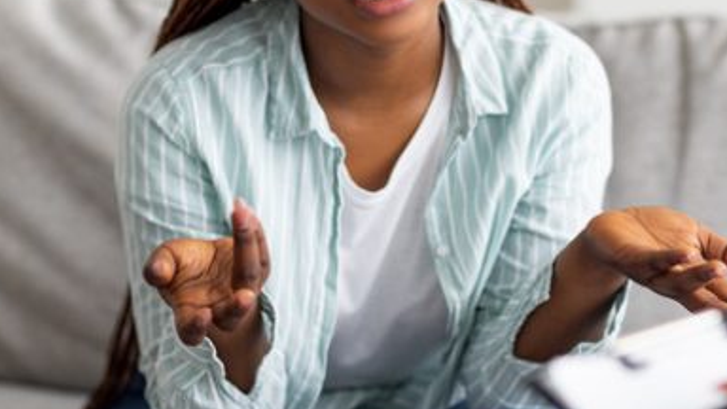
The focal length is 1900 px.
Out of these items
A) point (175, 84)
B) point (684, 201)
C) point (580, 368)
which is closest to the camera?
point (580, 368)

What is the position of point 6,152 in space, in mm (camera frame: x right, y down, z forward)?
(-382, -56, 2057)

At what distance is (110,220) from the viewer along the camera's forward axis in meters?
2.03

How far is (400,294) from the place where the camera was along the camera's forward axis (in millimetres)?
1650

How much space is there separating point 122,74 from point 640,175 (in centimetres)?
57

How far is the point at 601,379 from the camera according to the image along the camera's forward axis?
3.45 feet

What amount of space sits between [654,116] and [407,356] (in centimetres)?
42

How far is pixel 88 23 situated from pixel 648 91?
0.61 metres

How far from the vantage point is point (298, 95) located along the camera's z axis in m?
1.63

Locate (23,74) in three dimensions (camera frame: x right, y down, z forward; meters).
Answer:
(-0.36, -0.14, 2.05)

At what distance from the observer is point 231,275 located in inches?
54.8

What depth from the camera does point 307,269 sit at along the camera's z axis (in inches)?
63.3

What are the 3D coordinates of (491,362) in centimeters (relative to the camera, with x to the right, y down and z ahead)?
(11, 13, 160)

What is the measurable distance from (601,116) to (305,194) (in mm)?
270

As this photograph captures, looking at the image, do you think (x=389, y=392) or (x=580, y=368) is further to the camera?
(x=389, y=392)

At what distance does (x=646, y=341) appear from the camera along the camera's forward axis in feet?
3.60

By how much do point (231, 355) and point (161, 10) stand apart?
0.63 m

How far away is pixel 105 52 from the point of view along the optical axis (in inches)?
81.0

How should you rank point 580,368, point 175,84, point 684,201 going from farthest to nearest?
1. point 684,201
2. point 175,84
3. point 580,368

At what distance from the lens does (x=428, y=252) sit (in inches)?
64.4

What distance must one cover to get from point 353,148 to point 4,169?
56cm

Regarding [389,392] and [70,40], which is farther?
[70,40]

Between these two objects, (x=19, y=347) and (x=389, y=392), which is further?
(x=19, y=347)
